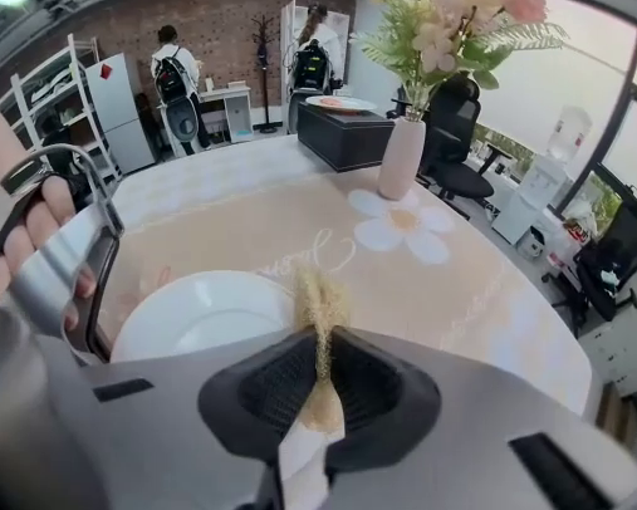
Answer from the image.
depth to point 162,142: 196.3cm
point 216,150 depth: 38.9cm
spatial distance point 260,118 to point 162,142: 149.0cm
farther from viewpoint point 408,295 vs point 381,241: point 381,241
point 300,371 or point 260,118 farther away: point 260,118
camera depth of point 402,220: 25.7cm
